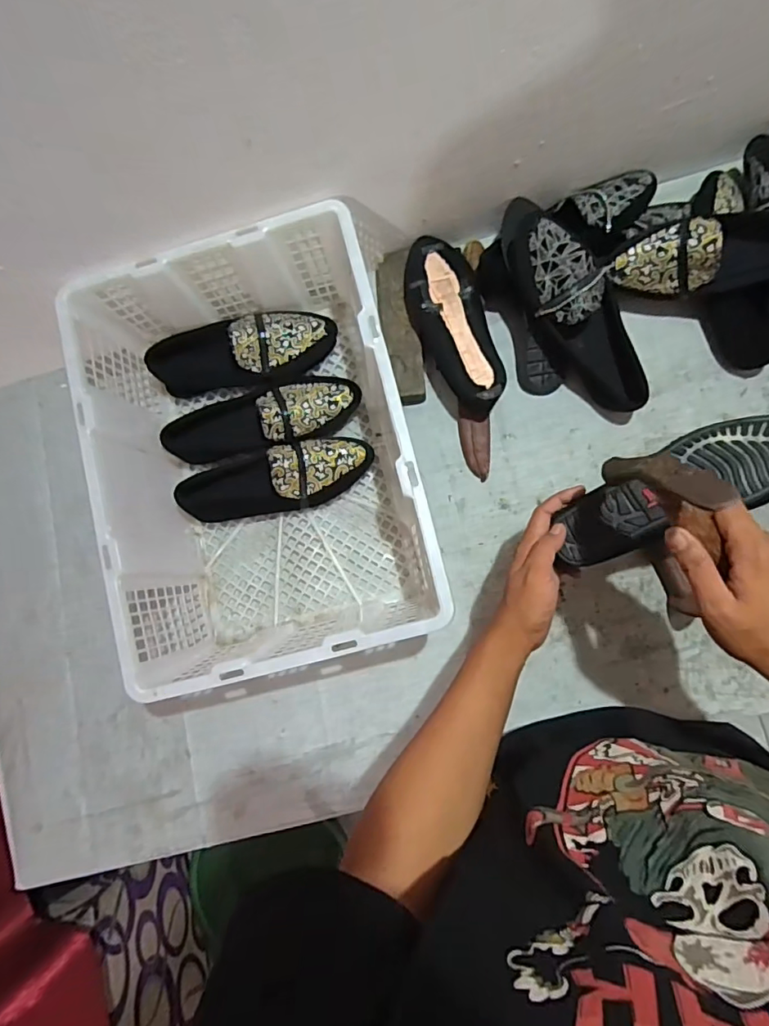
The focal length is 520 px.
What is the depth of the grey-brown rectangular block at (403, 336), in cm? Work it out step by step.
Opposite edges: (389, 252), (409, 405)
Physical size: about 20.5 cm
Size in pixels = sqrt((409 - 389)^2 + (405 - 252)^2) = 154 px
Depth = focal length * physical size / size in pixels = 520 * 20.5 / 154 = 69.2 cm
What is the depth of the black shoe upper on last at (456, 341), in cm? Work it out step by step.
Opposite edges: (422, 236), (482, 419)
Physical size: about 24.8 cm
Size in pixels = sqrt((482 - 422)^2 + (419 - 236)^2) = 193 px
Depth = focal length * physical size / size in pixels = 520 * 24.8 / 193 = 66.8 cm
